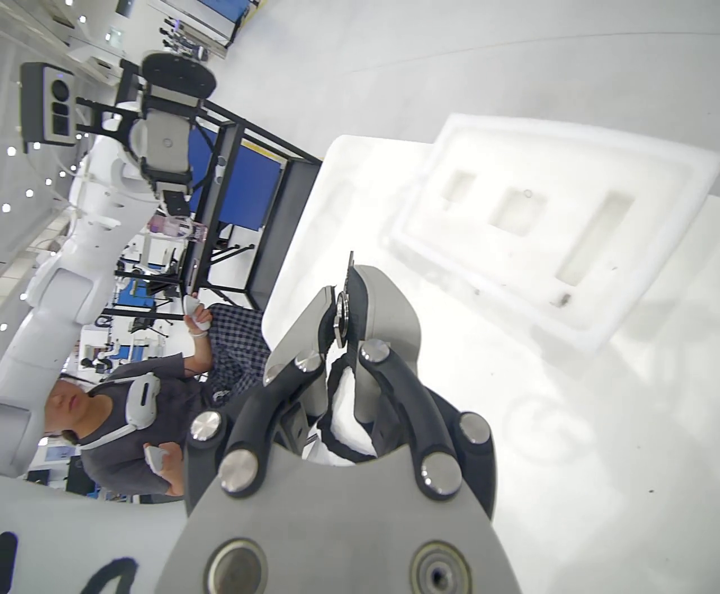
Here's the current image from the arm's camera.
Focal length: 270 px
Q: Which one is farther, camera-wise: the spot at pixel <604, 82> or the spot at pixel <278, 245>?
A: the spot at pixel <278, 245>
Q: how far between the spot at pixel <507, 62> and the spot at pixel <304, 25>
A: 269 cm
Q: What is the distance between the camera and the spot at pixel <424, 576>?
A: 4 cm
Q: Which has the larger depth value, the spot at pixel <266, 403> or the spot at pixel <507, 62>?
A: the spot at pixel <507, 62>
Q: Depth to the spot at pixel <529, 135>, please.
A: 31 cm
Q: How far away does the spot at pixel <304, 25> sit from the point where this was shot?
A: 261 cm
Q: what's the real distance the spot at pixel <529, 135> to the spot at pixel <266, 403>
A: 40 cm
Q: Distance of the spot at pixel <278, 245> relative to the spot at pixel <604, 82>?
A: 130 cm
